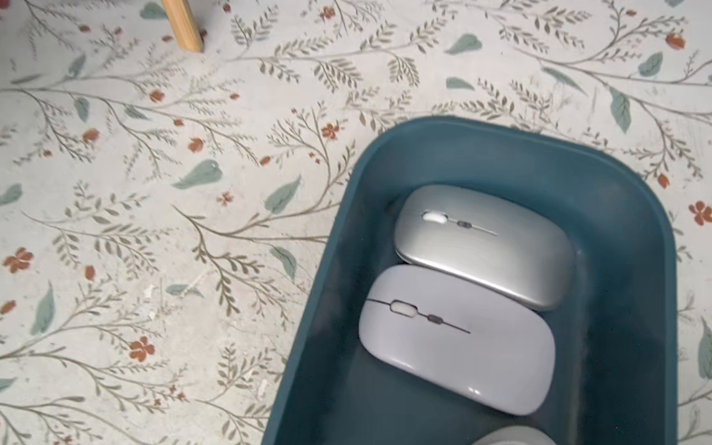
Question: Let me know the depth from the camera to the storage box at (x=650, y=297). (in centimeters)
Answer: 19.1 cm

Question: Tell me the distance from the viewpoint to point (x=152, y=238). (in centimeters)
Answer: 29.0 cm

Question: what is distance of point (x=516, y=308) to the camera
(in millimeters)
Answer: 226 mm

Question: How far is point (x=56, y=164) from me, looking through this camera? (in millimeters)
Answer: 323 mm

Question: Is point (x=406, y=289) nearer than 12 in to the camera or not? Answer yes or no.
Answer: yes

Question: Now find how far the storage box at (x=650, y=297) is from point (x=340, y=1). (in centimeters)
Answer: 32.0 cm

